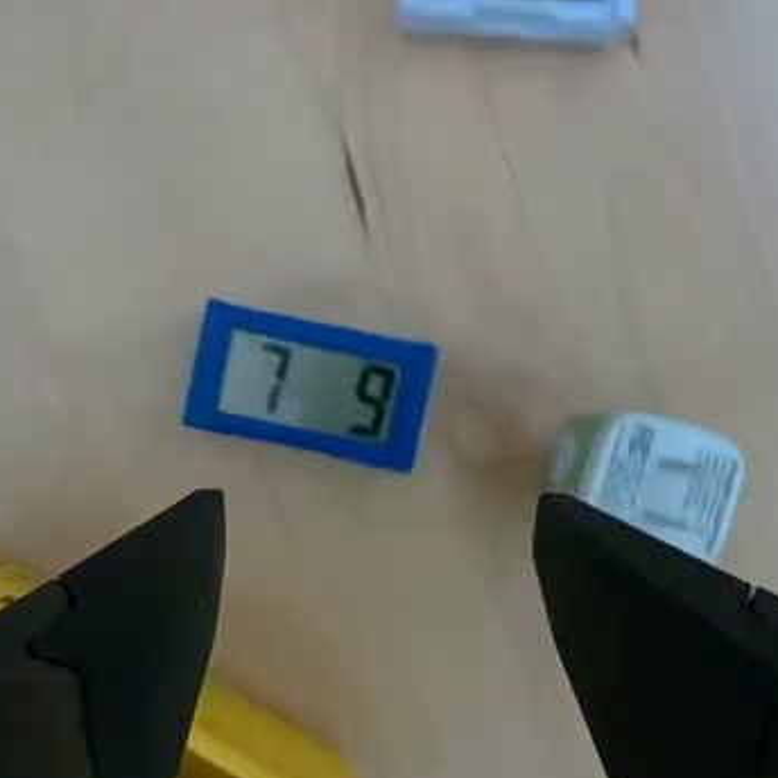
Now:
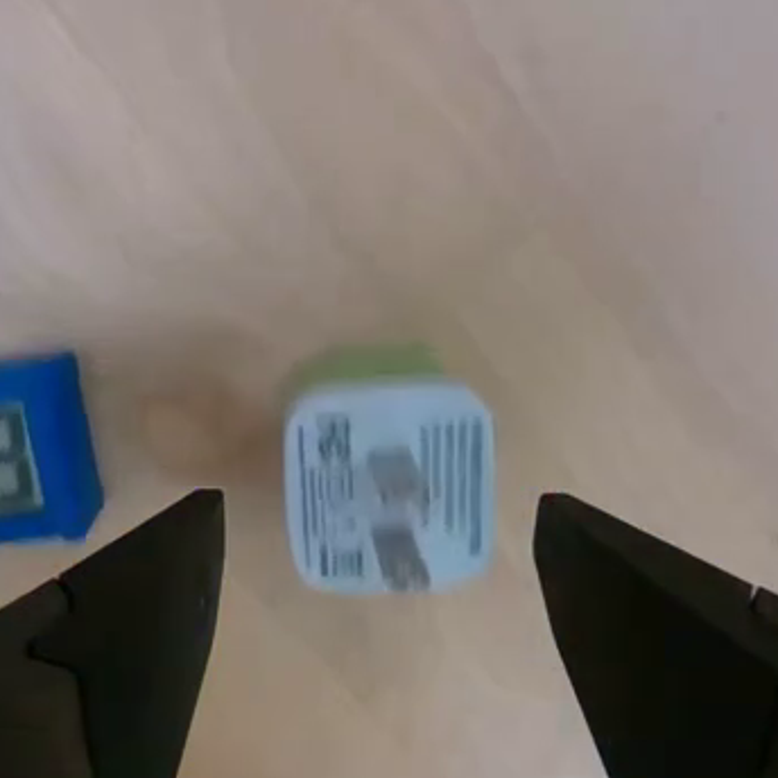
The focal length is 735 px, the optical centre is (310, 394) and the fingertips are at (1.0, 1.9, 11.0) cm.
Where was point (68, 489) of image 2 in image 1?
[404, 438]
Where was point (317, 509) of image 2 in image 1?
[610, 485]
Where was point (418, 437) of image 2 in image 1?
[695, 459]
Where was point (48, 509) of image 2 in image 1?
[386, 447]
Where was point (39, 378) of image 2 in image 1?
[413, 356]
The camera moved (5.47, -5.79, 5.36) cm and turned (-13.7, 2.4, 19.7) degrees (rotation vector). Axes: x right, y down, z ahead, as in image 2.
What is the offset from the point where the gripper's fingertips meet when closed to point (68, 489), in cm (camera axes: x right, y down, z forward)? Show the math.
Match in image 1: (404, 438)
Lens distortion: small
Without the rotation = (404, 438) rotated by (13.7, -2.4, -19.7) degrees = (354, 235)
Shift in x = 354 - 68 = 286 px
Pixels from centre = 354 - 310 = 44 px
Depth = (focal length * move right - pixels from centre * move ahead) / shift = (735 * 5.47 - 44 * 5.36) / 286 = (4020.45 - 235.84) / 286 = 3784.61 / 286 = 13.2 cm
Right of the camera = (x - centre x) * depth / focal length = (68 - 310) * 13.2 / 735 = -4.3 cm
Down from the camera = (y - centre y) * depth / focal length = (489 - 394) * 13.2 / 735 = 1.7 cm
From the fingertips = (right, down, depth) - fingertips = (-4.3, 1.7, 13.2) - (1.0, 1.9, 11.0) = (-5.3, -0.2, 2.2) cm
If I closed now, would that point be between the fingertips? no
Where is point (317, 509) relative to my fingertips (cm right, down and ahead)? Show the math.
Match in image 1: (610, 485)
Lens distortion: small
Without the rotation = (610, 485) rotated by (13.7, -2.4, -19.7) degrees = (562, 210)
Shift in y = 210 - 509 = -299 px
Pixels from centre = 210 - 394 = -184 px
Depth = (focal length * move down - pixels from centre * move ahead) / shift = (735 * (-5.79) - (-184) * 5.36) / (-299) = (-4255.65 - (-986.24)) / (-299) = -3269.41 / (-299) = 10.9 cm
Right of the camera = (x - centre x) * depth / focal length = (317 - 310) * 10.9 / 735 = 0.1 cm
Down from the camera = (y - centre y) * depth / focal length = (509 - 394) * 10.9 / 735 = 1.7 cm
From the fingertips = (right, down, depth) - fingertips = (0.1, 1.7, 10.9) - (1.0, 1.9, 11.0) = (-0.9, -0.2, -0.1) cm
If I closed now, would that point be between the fingertips? yes
